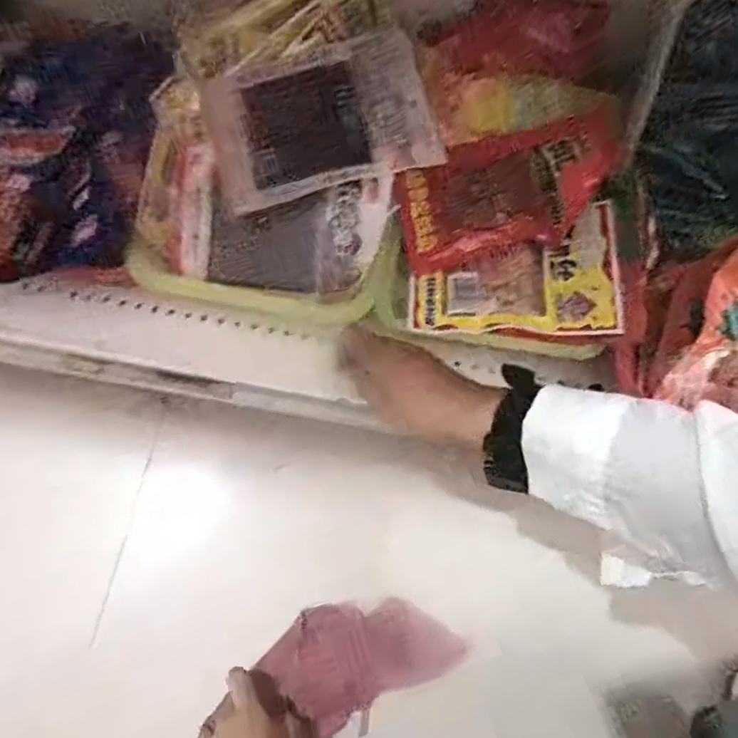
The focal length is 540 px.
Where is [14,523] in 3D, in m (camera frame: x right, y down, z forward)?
(-0.481, 0.210, 0.740)

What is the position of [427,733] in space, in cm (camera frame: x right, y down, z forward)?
(5.2, 32.0, 47.8)

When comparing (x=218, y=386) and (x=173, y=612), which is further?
(x=173, y=612)

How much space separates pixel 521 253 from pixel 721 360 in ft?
0.520

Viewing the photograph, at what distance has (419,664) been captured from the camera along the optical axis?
499mm

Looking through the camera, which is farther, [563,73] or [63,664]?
[63,664]

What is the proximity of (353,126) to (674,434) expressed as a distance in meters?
0.332

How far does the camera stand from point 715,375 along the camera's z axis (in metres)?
0.378

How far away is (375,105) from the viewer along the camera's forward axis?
1.449 ft

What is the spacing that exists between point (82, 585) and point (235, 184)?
65.9cm

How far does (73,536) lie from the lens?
80.5 cm

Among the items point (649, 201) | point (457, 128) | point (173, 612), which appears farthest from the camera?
point (173, 612)

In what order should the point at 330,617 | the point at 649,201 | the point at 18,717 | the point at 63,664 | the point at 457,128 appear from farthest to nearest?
1. the point at 63,664
2. the point at 18,717
3. the point at 330,617
4. the point at 457,128
5. the point at 649,201

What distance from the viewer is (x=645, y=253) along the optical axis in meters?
0.391

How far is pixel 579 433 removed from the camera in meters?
0.299

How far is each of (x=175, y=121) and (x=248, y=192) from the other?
81 mm

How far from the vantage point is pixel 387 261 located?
16.63 inches

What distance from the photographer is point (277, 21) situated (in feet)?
1.462

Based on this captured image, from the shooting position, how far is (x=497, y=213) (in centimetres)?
43.3

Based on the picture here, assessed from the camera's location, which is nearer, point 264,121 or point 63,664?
point 264,121

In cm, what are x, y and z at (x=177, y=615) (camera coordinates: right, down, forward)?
(-30.9, 39.7, 87.6)

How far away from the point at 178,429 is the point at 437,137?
0.719 m

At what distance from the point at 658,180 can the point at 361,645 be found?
45.6 centimetres
